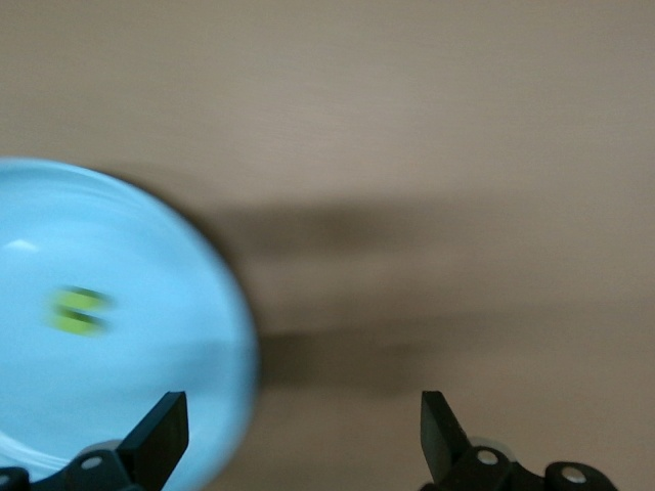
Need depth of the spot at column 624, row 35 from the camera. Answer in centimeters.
19.6
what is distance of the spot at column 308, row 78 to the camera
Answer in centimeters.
19.8
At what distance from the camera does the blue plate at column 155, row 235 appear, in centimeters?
20.5
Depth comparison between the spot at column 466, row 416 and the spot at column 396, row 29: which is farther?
spot at column 466, row 416
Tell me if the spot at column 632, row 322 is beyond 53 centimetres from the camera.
no
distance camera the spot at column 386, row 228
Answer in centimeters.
21.4
